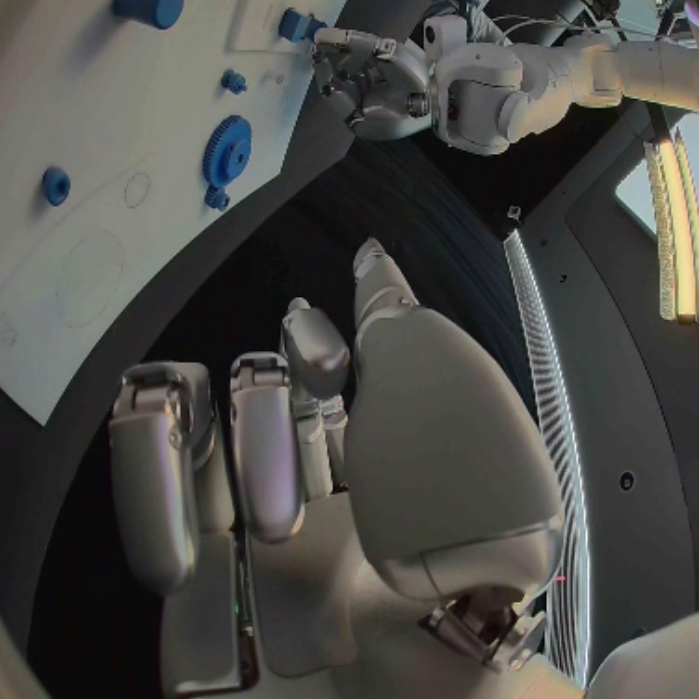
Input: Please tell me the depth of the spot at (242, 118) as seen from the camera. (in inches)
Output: 7.5
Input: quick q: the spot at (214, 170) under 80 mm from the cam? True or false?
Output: False.
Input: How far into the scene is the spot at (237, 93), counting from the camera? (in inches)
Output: 6.1
